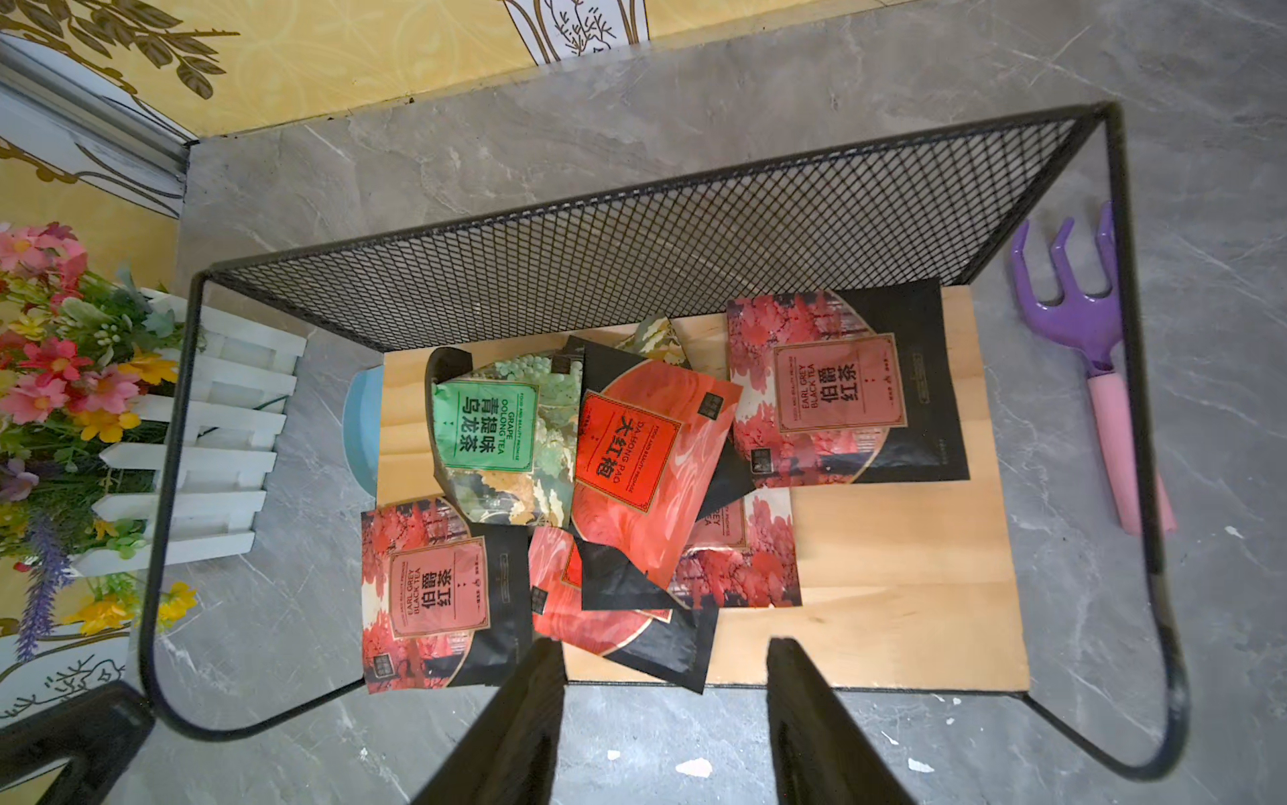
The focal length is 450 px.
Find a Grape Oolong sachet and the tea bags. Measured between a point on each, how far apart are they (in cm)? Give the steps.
Grape Oolong sachet: pixel (488, 425), depth: about 20.5 cm
Tea bags: pixel (836, 390), depth: about 19.7 cm
Difference across the image: about 15.5 cm
Depth difference = 20.5 - 19.7 = 0.8 cm
Distance = sqrt(difference across the image^2 + depth difference^2) = sqrt(15.5^2 + 0.8^2) = 15.5 cm
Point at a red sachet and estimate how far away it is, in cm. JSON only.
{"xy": [598, 627], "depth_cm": 19.8}
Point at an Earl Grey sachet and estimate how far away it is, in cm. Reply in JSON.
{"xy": [438, 592], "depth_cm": 21.4}
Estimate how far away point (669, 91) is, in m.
0.430
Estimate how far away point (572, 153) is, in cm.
44.1
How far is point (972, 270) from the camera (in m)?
0.190
